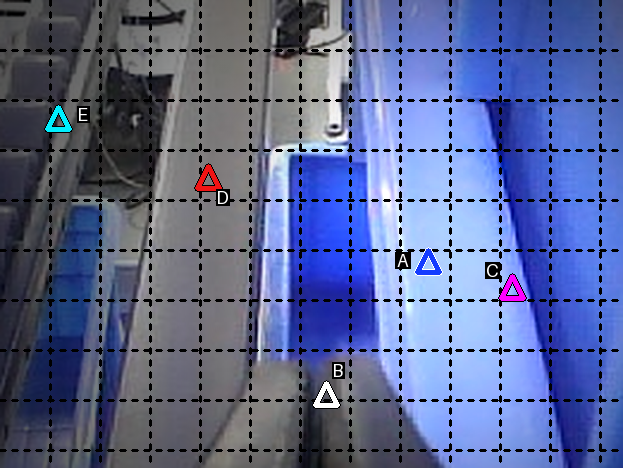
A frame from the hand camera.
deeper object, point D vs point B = point D
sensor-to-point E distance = 50.4 centimeters
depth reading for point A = 18.6 centimeters
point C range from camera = 18.1 centimeters
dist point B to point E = 41.6 centimeters
